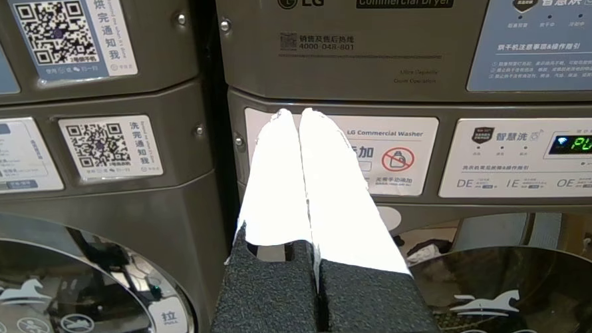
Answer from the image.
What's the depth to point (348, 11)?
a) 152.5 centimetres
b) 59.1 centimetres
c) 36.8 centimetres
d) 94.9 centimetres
c) 36.8 centimetres

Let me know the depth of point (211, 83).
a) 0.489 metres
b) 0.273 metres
a) 0.489 metres

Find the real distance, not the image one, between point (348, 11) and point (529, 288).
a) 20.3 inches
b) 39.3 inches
a) 20.3 inches

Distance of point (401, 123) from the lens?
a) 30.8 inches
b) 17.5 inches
b) 17.5 inches

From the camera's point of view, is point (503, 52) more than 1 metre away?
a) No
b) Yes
a) No

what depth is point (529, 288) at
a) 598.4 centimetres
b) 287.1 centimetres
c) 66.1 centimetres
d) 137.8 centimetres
c) 66.1 centimetres

